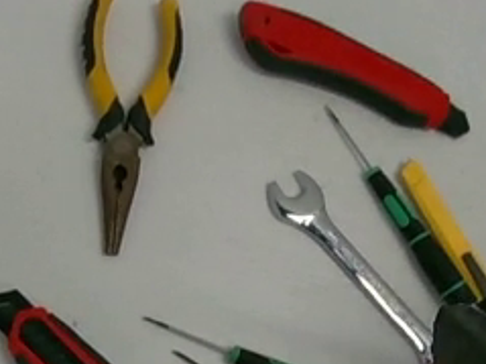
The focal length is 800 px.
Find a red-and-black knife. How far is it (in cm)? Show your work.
Pixel: (289, 45)
Edges: (240, 25), (467, 115)
Span in pixels = sqrt((467 - 240)**2 + (115 - 25)**2) = 244 px
True span ~ 15.3 cm
Distance from the camera = focal length * true span / span in pixels = 800 * 15.3 / 244 = 50.2 cm
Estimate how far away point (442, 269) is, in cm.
45.2
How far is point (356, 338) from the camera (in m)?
0.440
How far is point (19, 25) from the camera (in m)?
0.455
